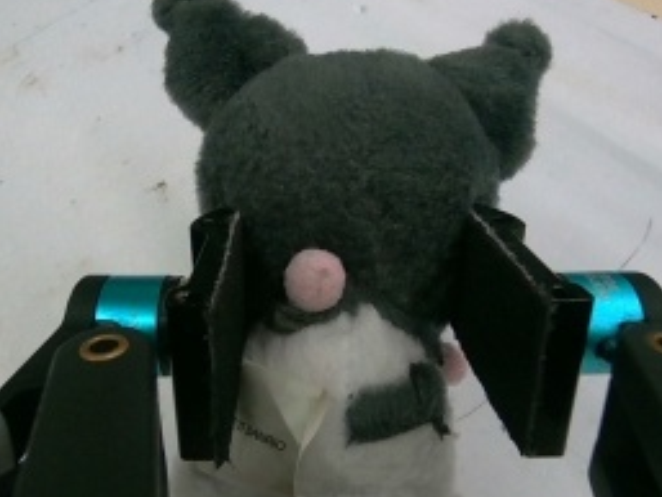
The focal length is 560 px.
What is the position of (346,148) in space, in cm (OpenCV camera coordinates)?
(0.2, -1.4, 7.9)

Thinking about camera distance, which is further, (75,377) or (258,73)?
(258,73)

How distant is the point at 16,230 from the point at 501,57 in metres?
0.232

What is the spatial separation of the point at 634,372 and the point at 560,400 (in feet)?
0.036

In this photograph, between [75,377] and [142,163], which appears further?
[142,163]

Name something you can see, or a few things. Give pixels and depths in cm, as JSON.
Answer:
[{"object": "grey-and-white plush toy", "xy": [354, 202], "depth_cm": 7.8}]

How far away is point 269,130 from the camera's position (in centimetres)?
8.2

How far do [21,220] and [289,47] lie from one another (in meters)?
0.210

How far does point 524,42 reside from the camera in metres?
0.116

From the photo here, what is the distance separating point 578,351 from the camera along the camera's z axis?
0.242 feet

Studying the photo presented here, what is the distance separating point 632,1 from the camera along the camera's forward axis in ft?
1.005

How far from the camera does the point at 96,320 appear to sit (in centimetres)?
7.6

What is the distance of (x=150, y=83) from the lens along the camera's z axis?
0.979ft

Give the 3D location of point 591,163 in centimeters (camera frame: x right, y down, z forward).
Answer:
(11.1, -3.7, 24.6)

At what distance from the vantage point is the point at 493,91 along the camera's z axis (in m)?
0.102

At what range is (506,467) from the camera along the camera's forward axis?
18.5 centimetres

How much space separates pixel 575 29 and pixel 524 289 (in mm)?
265

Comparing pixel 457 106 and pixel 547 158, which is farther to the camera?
pixel 547 158
